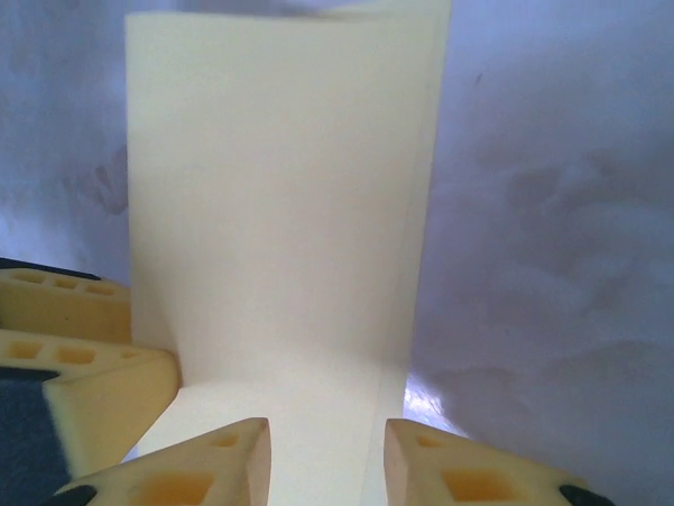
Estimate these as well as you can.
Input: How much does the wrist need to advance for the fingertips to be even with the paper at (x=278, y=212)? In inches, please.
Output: 2 inches
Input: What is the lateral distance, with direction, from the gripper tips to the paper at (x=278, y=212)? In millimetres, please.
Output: 13 millimetres to the left
